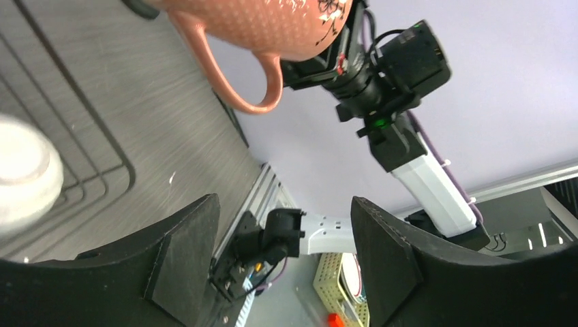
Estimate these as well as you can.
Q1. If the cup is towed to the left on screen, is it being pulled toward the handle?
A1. Yes.

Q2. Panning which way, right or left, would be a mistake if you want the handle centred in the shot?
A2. Right.

